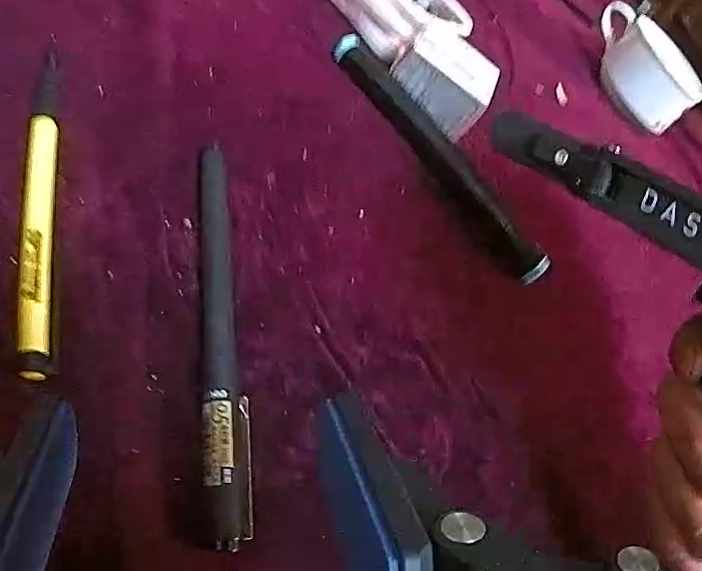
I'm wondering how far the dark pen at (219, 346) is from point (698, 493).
Approximately 6.7 inches.
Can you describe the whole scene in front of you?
A maroon cloth with small pale specks is spread out, holding a yellow pen-like item, a dark pen with a clip, and a black marker with light blue ends. Near the top are a white cup and a pale boxy object, while a black tool with white letters and part of a person's hand are on the right. My blue and black gripper jaws reach in from the bottom, on either side of the dark pen with the clip.
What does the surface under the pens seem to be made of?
Fabric, possibly velvet
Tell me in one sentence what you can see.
I see several pens and markers lying on a maroon cloth, with a white cup and a pale boxy item at the top, a second gripper-like tool and part of a hand on the right, and my gripper's jaws at the bottom.
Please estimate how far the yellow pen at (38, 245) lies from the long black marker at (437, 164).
Approximately 7.2 inches.
